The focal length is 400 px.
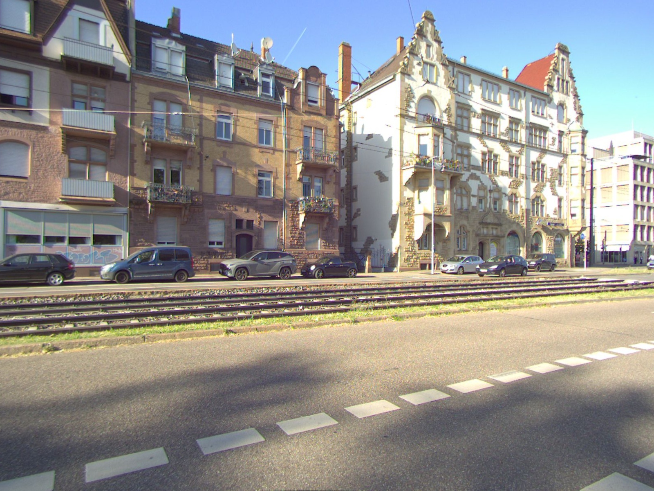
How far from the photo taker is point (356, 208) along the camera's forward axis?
3868 centimetres

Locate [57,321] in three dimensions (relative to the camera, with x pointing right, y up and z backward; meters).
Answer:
(-5.73, -1.55, -8.32)

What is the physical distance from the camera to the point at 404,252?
34.2 meters

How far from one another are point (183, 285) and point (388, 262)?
21.5 m

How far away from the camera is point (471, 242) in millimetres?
39278

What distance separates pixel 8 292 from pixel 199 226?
13.1m

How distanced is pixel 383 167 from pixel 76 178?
23.4 meters

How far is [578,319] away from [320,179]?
22940 millimetres

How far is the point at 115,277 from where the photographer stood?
1865 centimetres

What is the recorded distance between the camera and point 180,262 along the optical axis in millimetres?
20100

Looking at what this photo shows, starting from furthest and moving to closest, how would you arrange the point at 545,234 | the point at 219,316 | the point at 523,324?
1. the point at 545,234
2. the point at 219,316
3. the point at 523,324

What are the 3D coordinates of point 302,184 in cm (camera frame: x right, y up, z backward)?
(-212, 503, -3448)

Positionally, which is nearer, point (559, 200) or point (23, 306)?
point (23, 306)

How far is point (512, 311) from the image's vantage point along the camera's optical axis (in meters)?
9.64

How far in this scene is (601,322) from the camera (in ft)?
27.7

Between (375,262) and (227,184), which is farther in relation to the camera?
(375,262)

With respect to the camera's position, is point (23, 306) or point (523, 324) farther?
point (23, 306)

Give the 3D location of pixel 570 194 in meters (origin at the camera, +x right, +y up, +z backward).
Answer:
(28.03, 5.67, -47.59)

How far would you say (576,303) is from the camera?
36.6 ft

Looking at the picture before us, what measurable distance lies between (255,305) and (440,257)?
93.5ft

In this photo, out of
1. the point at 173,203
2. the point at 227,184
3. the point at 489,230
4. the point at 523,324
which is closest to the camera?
the point at 523,324

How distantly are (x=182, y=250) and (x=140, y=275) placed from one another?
231cm

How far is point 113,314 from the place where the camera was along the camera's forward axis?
9005 millimetres
